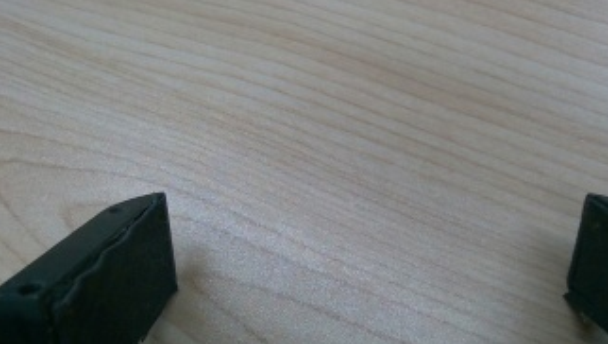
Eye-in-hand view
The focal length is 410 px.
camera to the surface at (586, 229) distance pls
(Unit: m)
I'd say 0.074 meters.
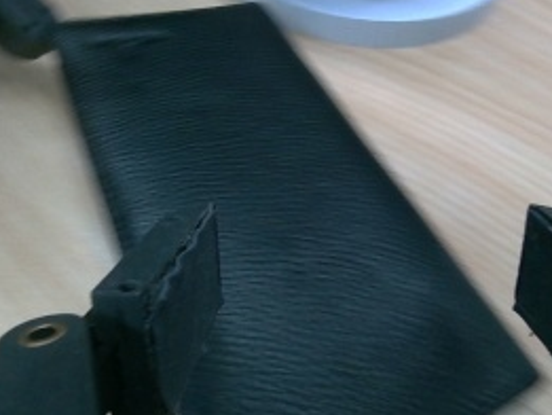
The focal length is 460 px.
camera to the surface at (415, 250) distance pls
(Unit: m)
I'd say 0.139 meters.
